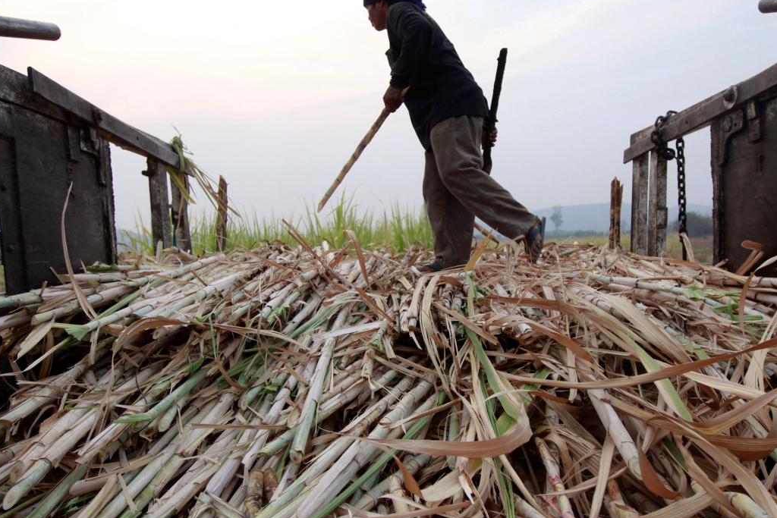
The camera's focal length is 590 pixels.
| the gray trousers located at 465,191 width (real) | 0.4 m |
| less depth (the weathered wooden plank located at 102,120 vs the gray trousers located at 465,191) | The weathered wooden plank |
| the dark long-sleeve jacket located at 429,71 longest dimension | 0.7 m |
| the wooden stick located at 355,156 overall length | 0.9 m |
